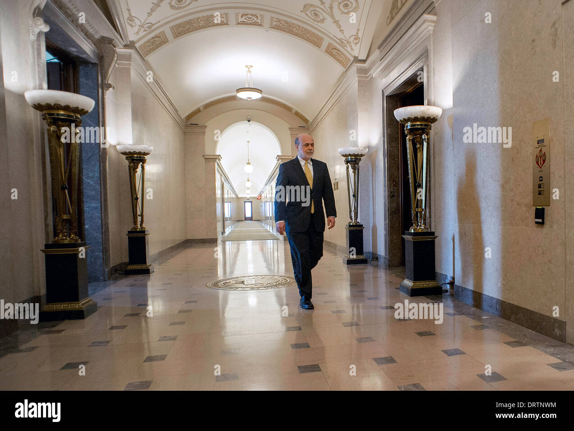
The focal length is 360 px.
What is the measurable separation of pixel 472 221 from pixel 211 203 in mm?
11028

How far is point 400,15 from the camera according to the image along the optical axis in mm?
6062

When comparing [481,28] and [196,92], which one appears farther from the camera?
[196,92]

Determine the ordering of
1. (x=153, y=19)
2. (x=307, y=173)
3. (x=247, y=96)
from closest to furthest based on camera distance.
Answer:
(x=307, y=173), (x=153, y=19), (x=247, y=96)

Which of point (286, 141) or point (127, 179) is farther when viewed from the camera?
point (286, 141)

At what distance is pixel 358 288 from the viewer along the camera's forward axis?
4.97 metres

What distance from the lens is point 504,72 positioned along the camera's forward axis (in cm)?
342

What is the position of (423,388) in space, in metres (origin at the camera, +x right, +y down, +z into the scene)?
(0.80, 1.02, 2.10)

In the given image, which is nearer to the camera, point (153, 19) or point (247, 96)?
point (153, 19)

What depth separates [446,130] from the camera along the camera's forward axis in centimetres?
471

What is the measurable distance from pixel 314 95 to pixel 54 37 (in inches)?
301

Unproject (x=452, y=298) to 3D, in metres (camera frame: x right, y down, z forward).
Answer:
(2.01, 1.01, 4.34)

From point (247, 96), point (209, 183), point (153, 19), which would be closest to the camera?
point (153, 19)

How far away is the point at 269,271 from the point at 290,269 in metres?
0.43

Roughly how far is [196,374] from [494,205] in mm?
3226

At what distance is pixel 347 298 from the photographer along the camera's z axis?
4.39 m

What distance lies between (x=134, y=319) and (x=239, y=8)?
7150 mm

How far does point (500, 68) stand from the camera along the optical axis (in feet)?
11.4

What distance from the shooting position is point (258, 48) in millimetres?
9708

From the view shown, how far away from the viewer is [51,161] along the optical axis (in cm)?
386

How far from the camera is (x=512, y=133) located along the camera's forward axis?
335cm

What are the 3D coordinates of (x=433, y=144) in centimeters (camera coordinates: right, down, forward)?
(209, -101, 510)
